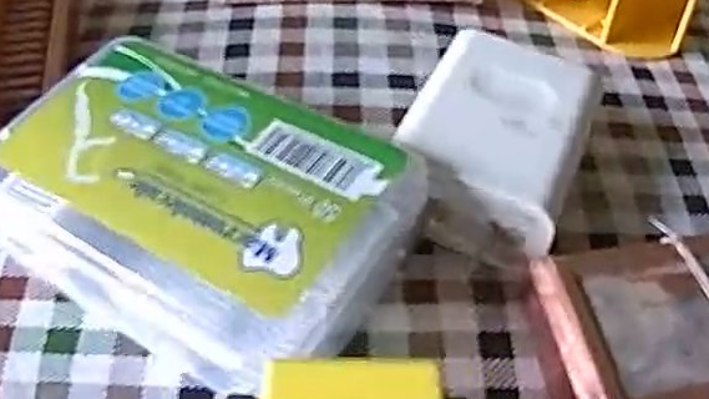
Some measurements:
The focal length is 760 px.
Q: Would panning the wrist camera slightly left bring the brown comb nearer the image centre?
A: yes
Q: Suppose the white charger got nudged directly away from the brown comb. Would it move to the left or right in the image?
A: right
Q: Suppose the gripper picks items starting from the bottom of the frame and working up. Which of the brown comb or the white charger does it pick second?
A: the brown comb
